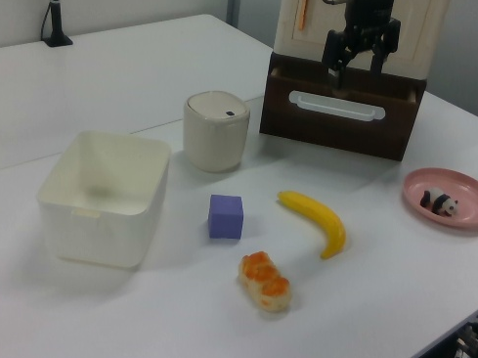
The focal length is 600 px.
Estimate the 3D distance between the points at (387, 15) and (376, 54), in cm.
10.8
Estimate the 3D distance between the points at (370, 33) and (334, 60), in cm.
8.0
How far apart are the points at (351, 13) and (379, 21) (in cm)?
4.7
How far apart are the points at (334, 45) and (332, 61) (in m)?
0.026
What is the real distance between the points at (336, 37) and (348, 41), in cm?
3.2
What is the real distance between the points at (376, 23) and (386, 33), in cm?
9.3
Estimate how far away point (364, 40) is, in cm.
99.3
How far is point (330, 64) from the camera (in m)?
0.996
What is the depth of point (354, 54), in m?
1.002
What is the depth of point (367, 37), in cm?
99.3
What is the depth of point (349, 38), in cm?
98.9
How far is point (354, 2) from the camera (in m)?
0.965
